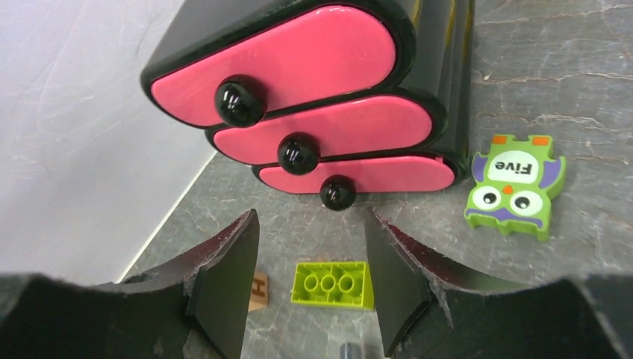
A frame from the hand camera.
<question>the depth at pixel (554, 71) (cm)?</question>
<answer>Depth: 25.4 centimetres.</answer>
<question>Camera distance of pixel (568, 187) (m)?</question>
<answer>I'd estimate 0.211 metres.</answer>
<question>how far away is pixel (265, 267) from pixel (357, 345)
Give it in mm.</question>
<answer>About 128 millimetres, straight-line.</answer>
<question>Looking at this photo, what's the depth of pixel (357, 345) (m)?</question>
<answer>I'd say 0.224 metres.</answer>
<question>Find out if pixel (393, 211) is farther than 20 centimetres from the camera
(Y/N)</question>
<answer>Y.</answer>
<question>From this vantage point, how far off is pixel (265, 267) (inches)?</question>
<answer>Depth: 12.6 inches.</answer>
